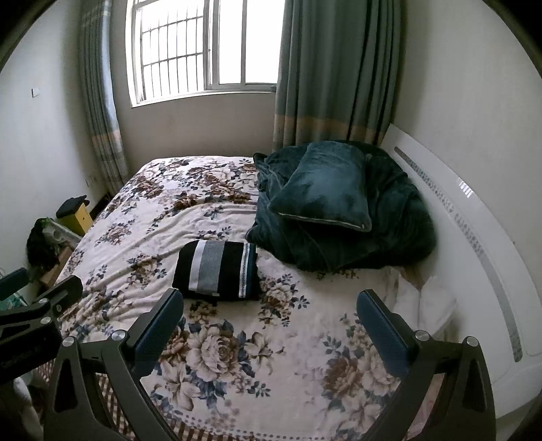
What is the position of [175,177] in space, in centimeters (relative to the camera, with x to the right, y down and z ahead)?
(-60.9, -31.9, 116.4)

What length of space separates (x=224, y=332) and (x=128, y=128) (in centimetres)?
181.3

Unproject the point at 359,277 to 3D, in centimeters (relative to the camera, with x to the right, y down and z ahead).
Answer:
(34.2, 19.2, 75.6)

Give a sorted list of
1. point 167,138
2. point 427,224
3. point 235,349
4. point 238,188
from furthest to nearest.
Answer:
point 167,138 → point 238,188 → point 427,224 → point 235,349

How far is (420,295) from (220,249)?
2.620 ft

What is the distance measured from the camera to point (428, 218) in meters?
0.718

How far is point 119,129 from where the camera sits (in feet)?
4.341

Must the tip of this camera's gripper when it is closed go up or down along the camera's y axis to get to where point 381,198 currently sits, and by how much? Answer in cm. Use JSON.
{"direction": "up", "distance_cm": 16.1}

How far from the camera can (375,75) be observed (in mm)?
974

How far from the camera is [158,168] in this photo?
126.3 centimetres

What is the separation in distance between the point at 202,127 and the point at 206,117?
0.088 meters

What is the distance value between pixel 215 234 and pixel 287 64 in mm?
1122

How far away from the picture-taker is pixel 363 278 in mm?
755

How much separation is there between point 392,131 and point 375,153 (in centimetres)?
34.7

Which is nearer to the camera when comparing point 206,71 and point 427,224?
point 427,224

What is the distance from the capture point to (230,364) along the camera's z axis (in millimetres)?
506

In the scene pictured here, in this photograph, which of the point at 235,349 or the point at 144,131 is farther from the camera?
the point at 144,131

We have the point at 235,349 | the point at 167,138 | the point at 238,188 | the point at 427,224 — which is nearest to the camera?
the point at 235,349

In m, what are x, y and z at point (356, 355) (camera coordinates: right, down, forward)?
(0.268, 0.407, 0.538)

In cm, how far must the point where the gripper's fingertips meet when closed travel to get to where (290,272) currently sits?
64.9

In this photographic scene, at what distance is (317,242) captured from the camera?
0.706 m

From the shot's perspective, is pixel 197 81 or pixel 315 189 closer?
pixel 315 189

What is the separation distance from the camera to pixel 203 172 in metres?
1.212

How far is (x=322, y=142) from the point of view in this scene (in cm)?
106.6

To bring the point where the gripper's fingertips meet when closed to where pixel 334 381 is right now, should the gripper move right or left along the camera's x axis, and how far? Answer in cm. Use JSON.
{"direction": "right", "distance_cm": 18.2}

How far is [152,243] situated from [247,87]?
1251 millimetres

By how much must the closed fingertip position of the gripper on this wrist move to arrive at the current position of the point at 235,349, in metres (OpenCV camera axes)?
(-0.115, 0.327, 0.413)
